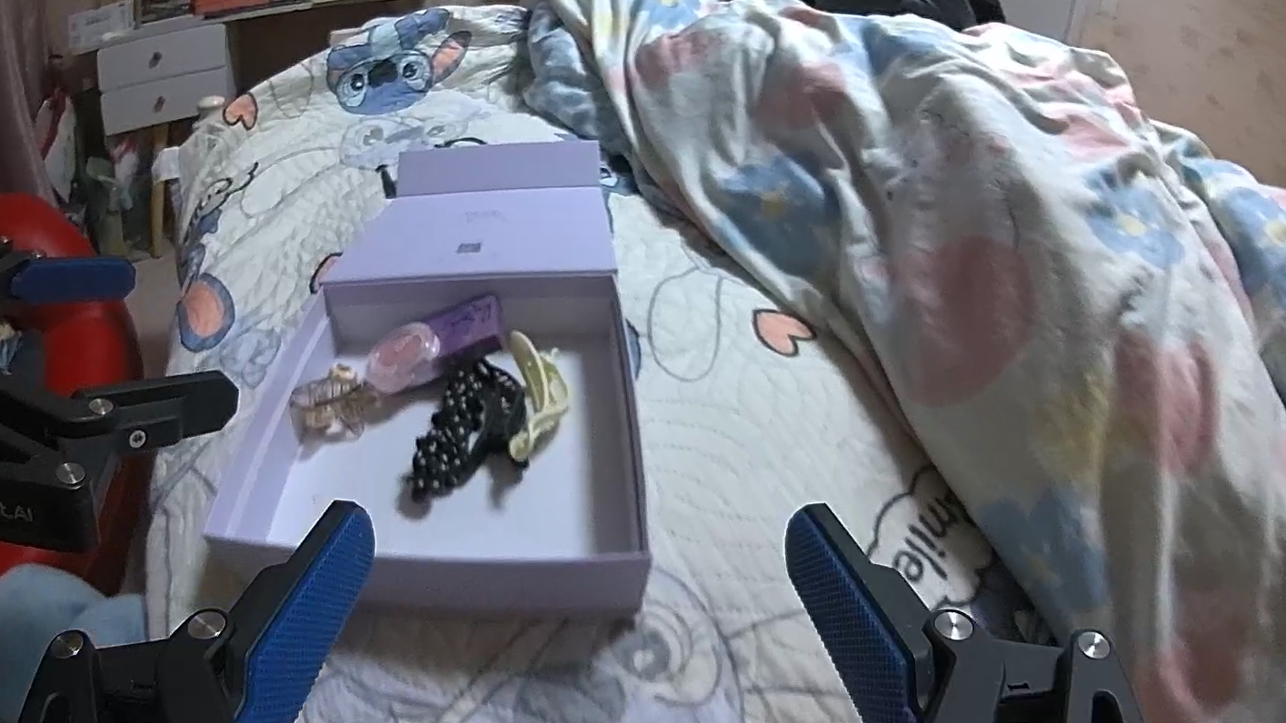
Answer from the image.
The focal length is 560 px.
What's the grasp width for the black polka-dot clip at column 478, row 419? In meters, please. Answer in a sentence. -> A gripper closing on the black polka-dot clip at column 478, row 419 needs an opening of about 0.043m.
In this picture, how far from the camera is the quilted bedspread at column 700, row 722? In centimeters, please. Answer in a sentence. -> The estimated depth of the quilted bedspread at column 700, row 722 from the camera is 23.0cm.
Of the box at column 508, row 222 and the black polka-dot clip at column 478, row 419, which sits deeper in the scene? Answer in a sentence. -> Of the box at column 508, row 222 and the black polka-dot clip at column 478, row 419, the one with the larger depth is the box.
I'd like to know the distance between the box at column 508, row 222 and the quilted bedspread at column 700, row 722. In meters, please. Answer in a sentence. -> The vector from the box at column 508, row 222 to the quilted bedspread at column 700, row 722 has a length of 0.404m.
